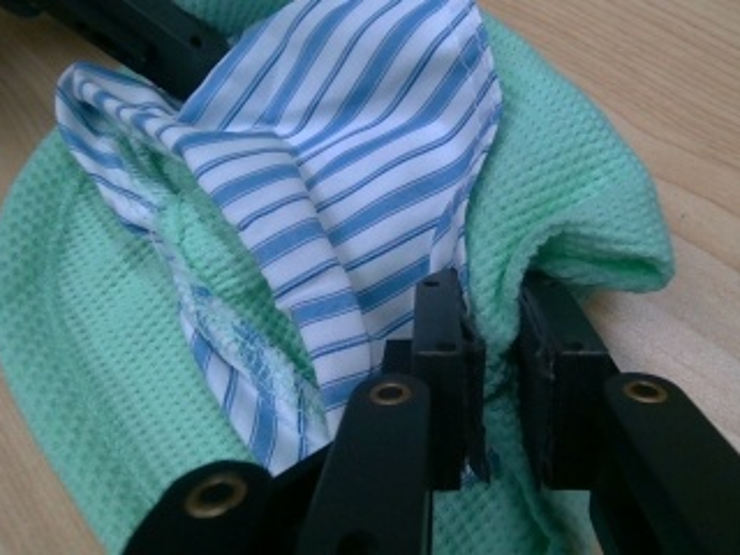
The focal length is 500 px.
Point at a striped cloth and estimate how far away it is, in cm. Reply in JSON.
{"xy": [329, 135], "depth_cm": 11.3}
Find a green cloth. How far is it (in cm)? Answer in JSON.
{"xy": [128, 426], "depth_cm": 9.1}
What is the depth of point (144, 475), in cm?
8.7
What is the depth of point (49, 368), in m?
0.10
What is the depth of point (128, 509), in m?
0.09
